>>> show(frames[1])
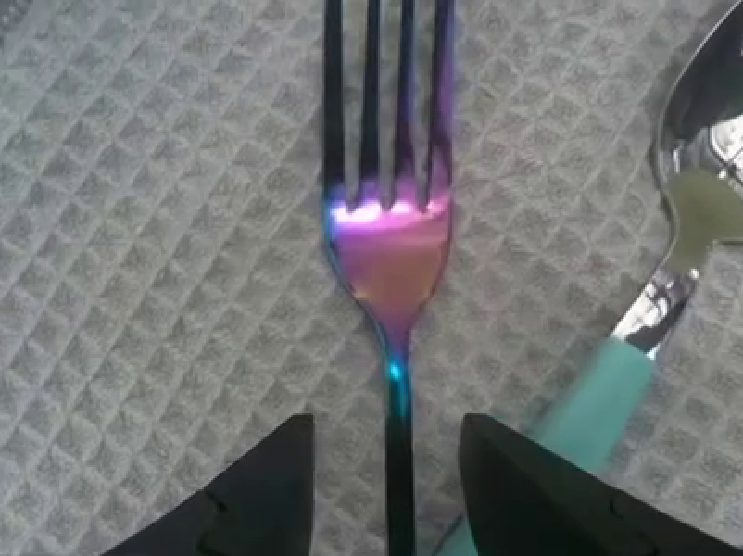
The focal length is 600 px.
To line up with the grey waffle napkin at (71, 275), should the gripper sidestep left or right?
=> left
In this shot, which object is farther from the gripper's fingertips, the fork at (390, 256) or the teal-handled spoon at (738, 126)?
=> teal-handled spoon
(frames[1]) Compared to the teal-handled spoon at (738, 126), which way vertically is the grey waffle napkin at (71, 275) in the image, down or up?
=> down
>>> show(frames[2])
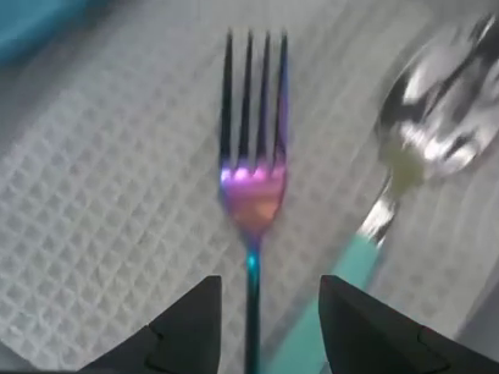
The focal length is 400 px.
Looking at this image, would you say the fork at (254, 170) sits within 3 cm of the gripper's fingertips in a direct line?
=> No.
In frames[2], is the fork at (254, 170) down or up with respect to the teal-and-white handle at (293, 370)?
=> up
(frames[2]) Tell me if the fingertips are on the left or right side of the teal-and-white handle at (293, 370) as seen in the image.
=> left
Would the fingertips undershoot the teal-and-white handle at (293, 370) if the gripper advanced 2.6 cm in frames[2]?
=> No.
